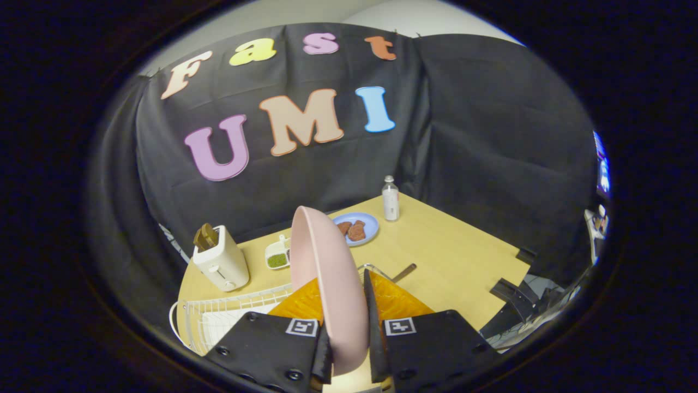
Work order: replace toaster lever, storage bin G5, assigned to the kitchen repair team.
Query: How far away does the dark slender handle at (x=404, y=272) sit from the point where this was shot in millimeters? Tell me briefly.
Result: Roughly 291 mm from the viewpoint.
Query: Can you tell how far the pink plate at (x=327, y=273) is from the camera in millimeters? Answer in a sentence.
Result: I'd estimate 86 mm.
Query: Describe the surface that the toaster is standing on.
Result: The toaster is standing on a light yellowish tabletop.
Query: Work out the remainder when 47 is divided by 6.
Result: The remainder is 5.
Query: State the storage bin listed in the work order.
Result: The storage bin listed is G5.
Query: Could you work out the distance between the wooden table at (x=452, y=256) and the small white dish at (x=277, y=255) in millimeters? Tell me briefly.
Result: Close to 579 mm.
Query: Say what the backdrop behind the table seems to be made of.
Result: It seems to be made of black fabric.
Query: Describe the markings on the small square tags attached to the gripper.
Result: The tags have black and white blocky patterns, like printed marker codes.
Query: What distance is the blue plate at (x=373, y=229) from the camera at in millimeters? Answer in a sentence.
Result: The camera is 660 mm from the blue plate at (x=373, y=229).
